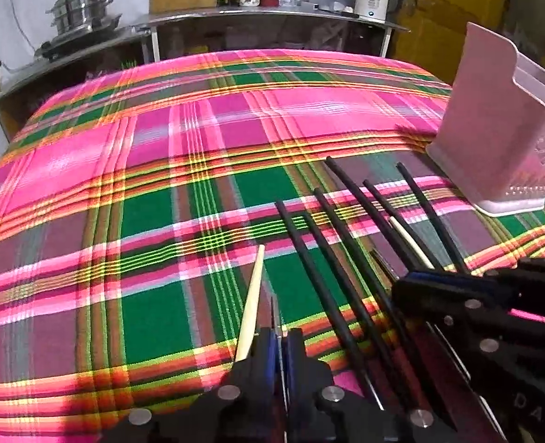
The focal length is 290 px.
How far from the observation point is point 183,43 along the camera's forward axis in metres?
1.147

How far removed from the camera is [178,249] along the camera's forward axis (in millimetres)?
153

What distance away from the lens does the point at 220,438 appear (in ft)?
0.190

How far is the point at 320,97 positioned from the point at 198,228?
217 millimetres

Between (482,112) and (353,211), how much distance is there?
14.3cm

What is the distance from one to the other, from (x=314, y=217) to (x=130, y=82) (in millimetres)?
359

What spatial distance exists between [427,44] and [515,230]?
5.184 feet

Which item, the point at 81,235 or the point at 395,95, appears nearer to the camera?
the point at 81,235

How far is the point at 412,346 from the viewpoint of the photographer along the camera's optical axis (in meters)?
0.119

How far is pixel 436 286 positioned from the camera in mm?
113

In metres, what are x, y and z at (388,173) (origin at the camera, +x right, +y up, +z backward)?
(0.090, 0.040, -0.210)

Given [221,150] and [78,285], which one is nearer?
[78,285]

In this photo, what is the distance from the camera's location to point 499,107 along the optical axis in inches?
6.00

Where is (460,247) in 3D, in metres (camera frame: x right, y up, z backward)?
(0.127, -0.013, -0.163)

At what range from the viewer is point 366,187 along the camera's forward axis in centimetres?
19.6

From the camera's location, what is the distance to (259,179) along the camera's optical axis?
19.5 cm

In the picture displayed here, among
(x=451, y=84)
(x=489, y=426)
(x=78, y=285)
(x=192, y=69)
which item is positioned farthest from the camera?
(x=451, y=84)

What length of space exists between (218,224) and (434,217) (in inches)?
5.77

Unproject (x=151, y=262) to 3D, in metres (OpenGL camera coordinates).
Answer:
(-0.067, -0.021, -0.147)

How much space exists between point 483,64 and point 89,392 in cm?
32.9

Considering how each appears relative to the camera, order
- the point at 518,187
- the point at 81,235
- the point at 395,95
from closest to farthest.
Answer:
1. the point at 81,235
2. the point at 518,187
3. the point at 395,95

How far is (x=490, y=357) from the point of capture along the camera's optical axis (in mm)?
62

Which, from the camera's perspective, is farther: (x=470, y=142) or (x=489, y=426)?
(x=470, y=142)
